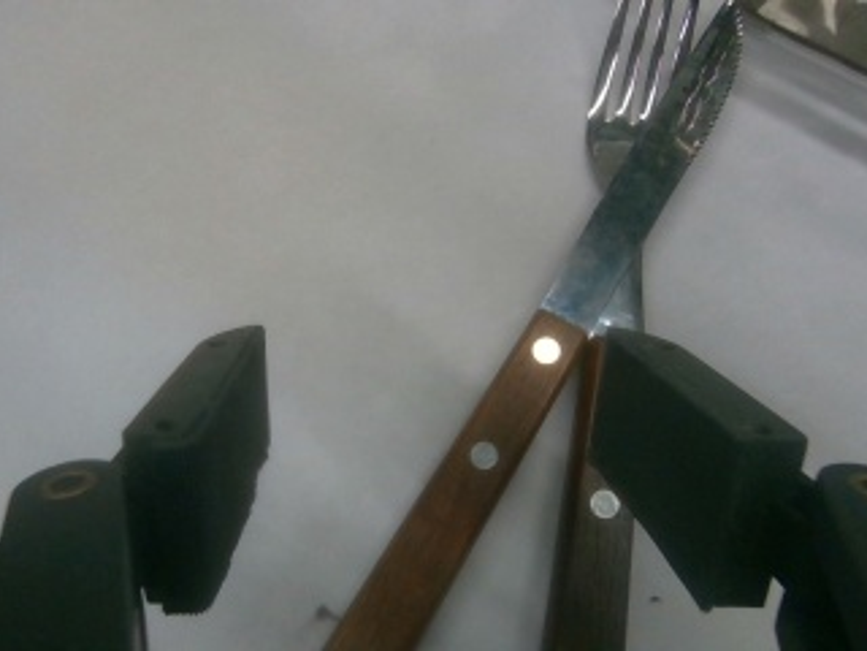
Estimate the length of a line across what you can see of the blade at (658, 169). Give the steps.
Actual span ≈ 1.3 cm
Endpoints: (630, 153), (677, 180)
Span in pixels = √((677 − 630)² + (180 − 153)²) = 54 px
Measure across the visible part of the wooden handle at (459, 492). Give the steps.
Actual span ≈ 1.4 cm
Endpoints: (433, 476), (491, 512)
Span in pixels = √((491 − 433)² + (512 − 476)²) = 68 px
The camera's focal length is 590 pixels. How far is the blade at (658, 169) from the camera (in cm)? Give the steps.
Distance = focal length × actual span / span in pixels = 590 × 1.3 / 54 = 14.2 cm
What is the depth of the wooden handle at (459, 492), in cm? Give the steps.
Distance = focal length × actual span / span in pixels = 590 × 1.4 / 68 = 12.1 cm
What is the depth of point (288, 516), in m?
0.136
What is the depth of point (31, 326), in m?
0.157
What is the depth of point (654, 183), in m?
0.148
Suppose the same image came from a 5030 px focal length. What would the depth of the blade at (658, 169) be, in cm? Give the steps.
Distance = focal length × actual span / span in pixels = 5030 × 1.3 / 54 = 121.1 cm
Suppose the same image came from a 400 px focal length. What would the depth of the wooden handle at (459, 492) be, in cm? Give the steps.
Distance = focal length × actual span / span in pixels = 400 × 1.4 / 68 = 8.2 cm
